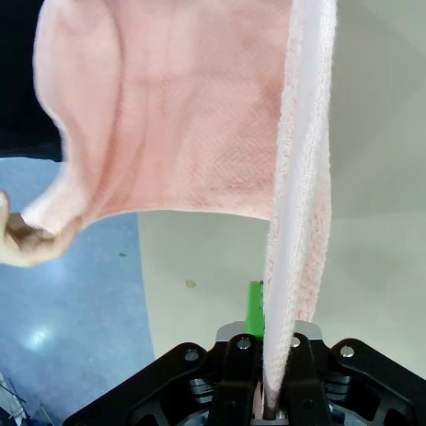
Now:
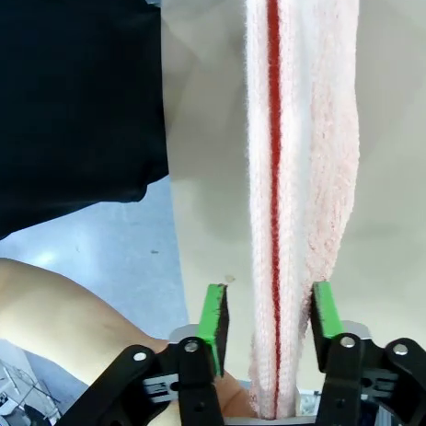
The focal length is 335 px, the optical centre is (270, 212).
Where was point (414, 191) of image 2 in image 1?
[381, 204]
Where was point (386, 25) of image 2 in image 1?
[362, 35]
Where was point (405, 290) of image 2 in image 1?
[368, 303]
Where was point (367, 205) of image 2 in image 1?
[332, 216]
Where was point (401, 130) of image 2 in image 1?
[370, 141]
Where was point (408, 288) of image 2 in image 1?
[372, 301]
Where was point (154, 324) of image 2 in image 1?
[119, 327]
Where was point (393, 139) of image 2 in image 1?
[361, 150]
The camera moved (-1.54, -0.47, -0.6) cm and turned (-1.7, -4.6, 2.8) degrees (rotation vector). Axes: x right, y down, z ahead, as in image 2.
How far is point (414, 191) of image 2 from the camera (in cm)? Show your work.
Same point in image 1: (381, 204)
Lens distortion: too large to triangulate
Estimated depth: about 48.9 cm
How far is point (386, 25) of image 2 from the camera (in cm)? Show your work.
Same point in image 1: (362, 35)
Lens distortion: too large to triangulate
Estimated depth: about 42.9 cm
